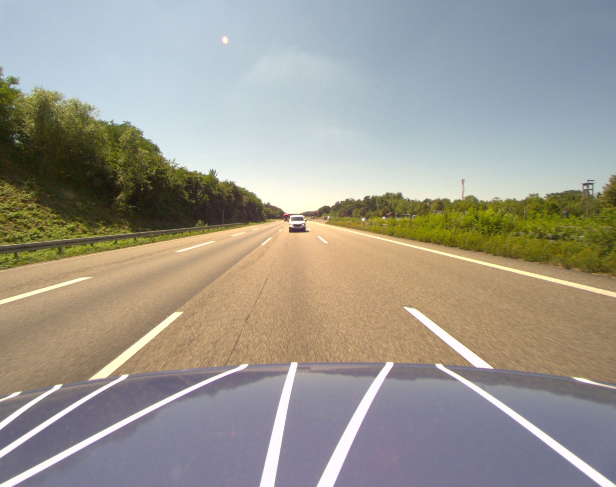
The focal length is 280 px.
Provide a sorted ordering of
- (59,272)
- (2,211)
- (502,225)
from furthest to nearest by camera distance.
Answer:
(2,211) → (502,225) → (59,272)

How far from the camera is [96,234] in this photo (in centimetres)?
1888

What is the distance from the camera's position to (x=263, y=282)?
7452mm

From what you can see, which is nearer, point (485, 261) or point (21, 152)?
point (485, 261)

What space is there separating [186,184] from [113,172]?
37.3 feet

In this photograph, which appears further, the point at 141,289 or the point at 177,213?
the point at 177,213

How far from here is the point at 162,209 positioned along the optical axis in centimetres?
3073

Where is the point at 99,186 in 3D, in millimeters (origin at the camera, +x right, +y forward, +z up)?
(-20933, 26735, 5638)

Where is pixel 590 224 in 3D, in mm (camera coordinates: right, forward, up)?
(7526, 7943, 549)

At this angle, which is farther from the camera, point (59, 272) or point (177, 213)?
point (177, 213)

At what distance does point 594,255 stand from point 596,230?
1.20 m

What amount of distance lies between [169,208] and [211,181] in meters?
15.4

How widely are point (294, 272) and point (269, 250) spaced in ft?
19.3

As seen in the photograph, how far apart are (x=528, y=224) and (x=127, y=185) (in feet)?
100

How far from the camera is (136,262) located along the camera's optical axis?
11.1 meters

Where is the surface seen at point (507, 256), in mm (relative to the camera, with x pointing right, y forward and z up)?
(6559, 9802, -403)

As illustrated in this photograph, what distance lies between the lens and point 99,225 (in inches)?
792

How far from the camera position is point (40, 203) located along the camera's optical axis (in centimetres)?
1801

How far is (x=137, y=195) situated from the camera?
91.1ft

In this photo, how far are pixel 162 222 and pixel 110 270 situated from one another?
79.0ft

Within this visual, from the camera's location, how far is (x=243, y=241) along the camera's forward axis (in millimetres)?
20269

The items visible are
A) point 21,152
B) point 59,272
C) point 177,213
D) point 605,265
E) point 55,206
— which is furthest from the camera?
point 177,213

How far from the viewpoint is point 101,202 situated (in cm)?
2504
